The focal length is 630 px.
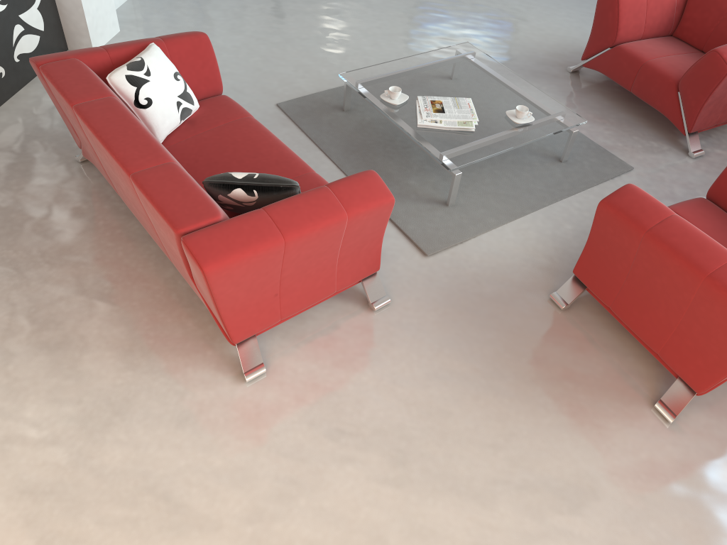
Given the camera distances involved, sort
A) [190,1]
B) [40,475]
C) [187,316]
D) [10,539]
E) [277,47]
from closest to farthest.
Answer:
1. [10,539]
2. [40,475]
3. [187,316]
4. [277,47]
5. [190,1]

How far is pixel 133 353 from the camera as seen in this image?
9.10 ft

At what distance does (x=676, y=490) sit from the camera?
252 centimetres

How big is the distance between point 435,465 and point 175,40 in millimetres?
2552

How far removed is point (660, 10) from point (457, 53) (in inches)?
60.9

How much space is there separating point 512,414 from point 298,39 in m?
3.54

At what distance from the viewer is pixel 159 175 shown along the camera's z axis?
2490mm

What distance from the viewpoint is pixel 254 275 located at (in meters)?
2.44

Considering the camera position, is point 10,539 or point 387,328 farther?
point 387,328

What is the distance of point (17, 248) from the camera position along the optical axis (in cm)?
317

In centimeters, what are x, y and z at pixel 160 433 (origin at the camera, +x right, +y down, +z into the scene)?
(-81, 64, 252)

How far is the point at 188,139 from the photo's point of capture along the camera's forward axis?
10.8 feet

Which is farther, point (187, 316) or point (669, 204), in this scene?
point (669, 204)

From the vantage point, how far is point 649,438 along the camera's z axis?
105 inches

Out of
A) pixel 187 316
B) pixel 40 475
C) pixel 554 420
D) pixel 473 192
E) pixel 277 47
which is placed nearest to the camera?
pixel 40 475

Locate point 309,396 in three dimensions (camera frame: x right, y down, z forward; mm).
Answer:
(-229, 530, 2693)

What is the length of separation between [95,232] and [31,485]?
1.39m

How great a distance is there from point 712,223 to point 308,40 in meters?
3.27

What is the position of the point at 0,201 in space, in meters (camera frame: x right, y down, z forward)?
(-1.96, -0.39, 3.40)

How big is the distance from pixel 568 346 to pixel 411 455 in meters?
0.99

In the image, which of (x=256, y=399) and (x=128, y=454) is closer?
(x=128, y=454)

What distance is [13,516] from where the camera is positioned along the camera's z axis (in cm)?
225

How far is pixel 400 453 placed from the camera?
8.33 ft
